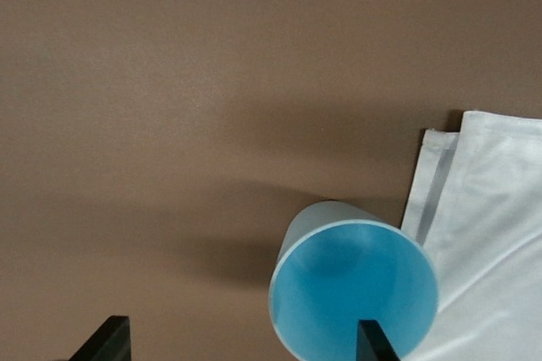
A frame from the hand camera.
wrist-cam gripper alignment to the white cloth located at <495, 210>: 6.1 in to the right, 1.7 in up.
the blue cup located at <348, 268> position wrt fingertips: 2.5 in to the right, 0.1 in up, 3.7 in forward.
lens-to-white cloth located at <495, 210> distance: 9.7 in.
